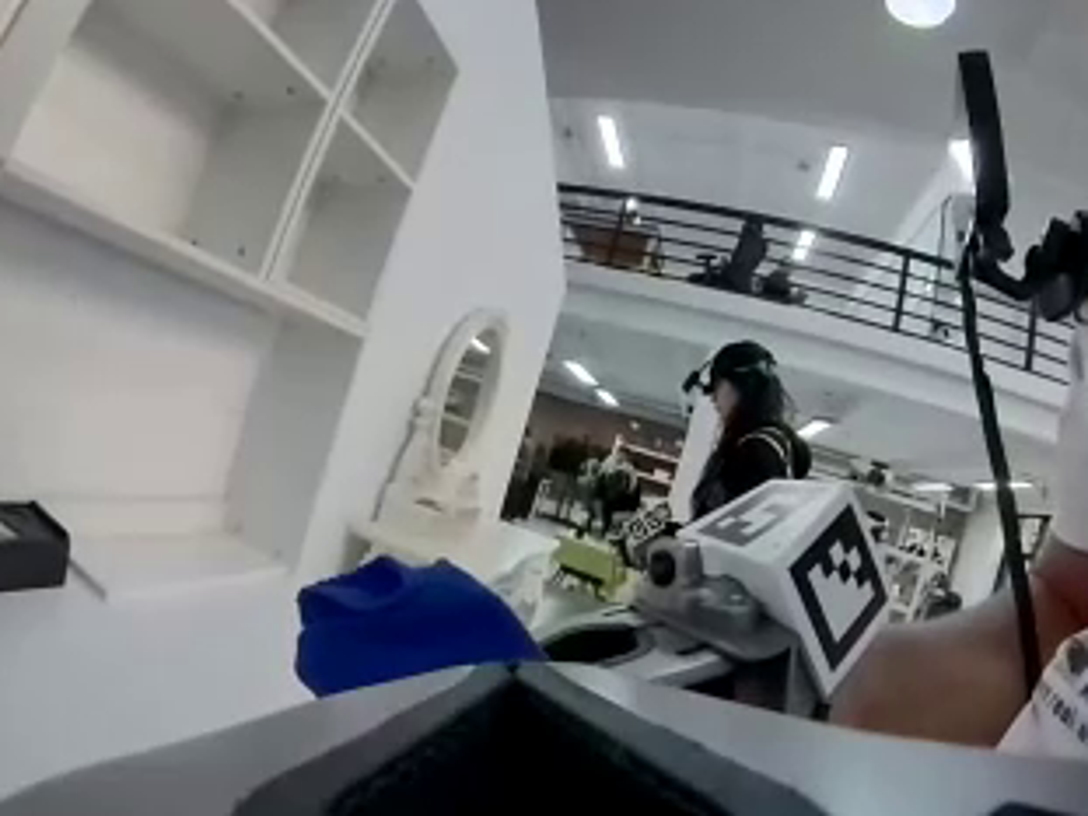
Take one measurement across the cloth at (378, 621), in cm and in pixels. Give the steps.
True size ~ 6.9 cm
Opposite edges: (300, 635), (500, 600)
Size in pixels = sqrt((500 - 300)**2 + (635 - 600)**2) = 203 px
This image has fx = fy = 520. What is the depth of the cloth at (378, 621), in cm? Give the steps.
Distance = focal length * true size / size in pixels = 520 * 6.9 / 203 = 17.7 cm
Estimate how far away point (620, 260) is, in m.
5.385
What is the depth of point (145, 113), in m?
0.686
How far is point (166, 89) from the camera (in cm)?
70.2
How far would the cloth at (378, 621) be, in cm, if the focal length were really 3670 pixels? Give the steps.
Distance = focal length * true size / size in pixels = 3670 * 6.9 / 203 = 124.7 cm
